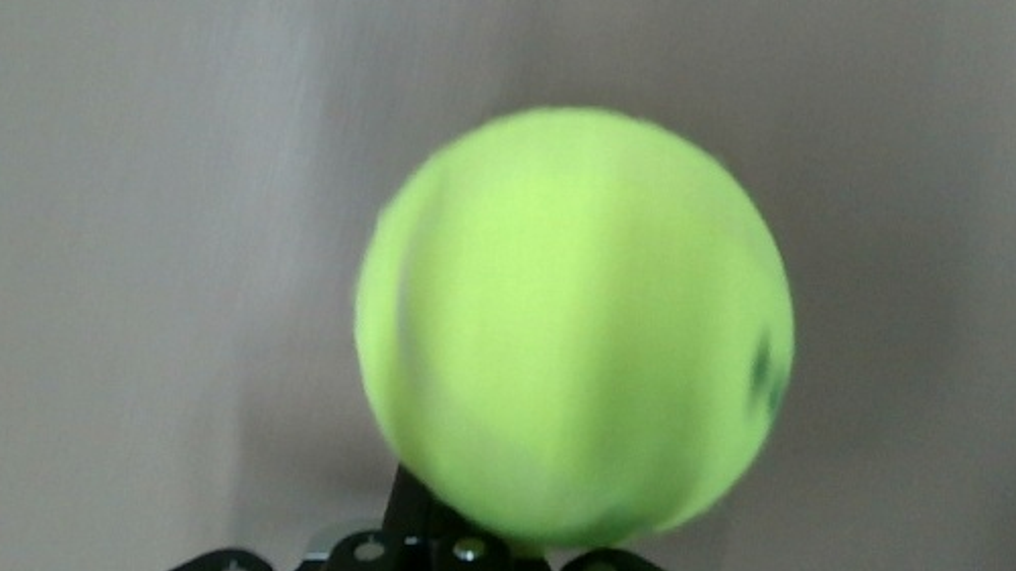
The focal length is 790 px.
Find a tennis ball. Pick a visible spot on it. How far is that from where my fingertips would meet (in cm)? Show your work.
Where the fingertips would meet: at (438, 487), depth ≈ 16.4 cm
Tennis ball: at (574, 311), depth ≈ 13.3 cm
Ahead = object depth - fingertip depth = 13.3 - 16.4 = -3.1 cm
Right of the fingertips ≈ 2.5 cm
Down from the fingertips ≈ -4.2 cm
Distance = √(ahead² + right² + down²) = √((-3.1)² + 2.5² + (-4.2)²) = 5.8 cm
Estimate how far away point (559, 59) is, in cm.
15.0
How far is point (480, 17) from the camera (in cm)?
15.0
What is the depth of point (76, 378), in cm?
15.8
